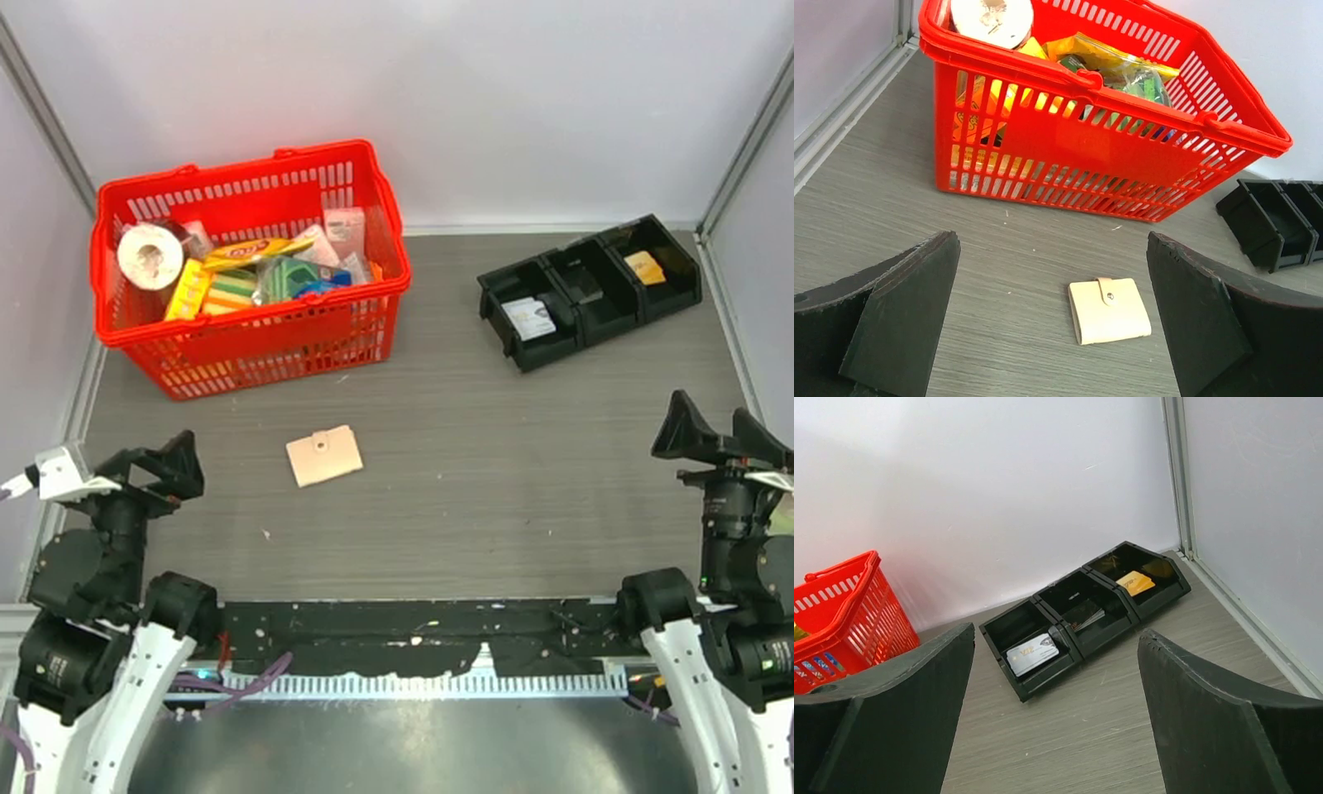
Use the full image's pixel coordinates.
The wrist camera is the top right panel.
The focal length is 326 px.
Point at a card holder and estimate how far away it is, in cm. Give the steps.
Location: (1108, 310)
Edge pixels: (1104, 277), (1114, 340)
Size in the image = √((1114 - 1104)² + (340 - 277)²) = 64 px
True size ≈ 7.9 cm
Depth = focal length × true size / size in the image = 326 × 7.9 / 64 = 40.2 cm
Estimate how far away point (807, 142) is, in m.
0.411
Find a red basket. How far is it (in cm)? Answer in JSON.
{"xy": [1083, 78], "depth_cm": 28.2}
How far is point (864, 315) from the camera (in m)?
0.077
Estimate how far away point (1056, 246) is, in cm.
46.5
